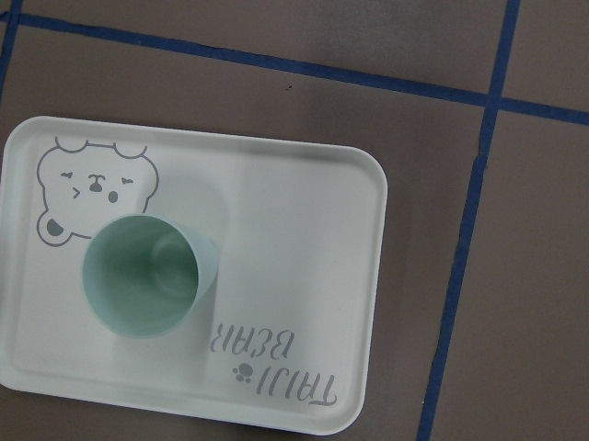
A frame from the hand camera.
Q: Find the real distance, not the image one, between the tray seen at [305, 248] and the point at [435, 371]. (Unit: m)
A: 0.139 metres
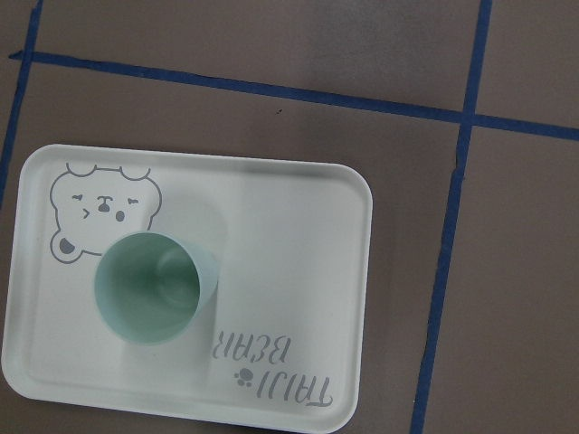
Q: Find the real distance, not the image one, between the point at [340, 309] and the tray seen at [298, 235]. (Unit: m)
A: 0.071 metres
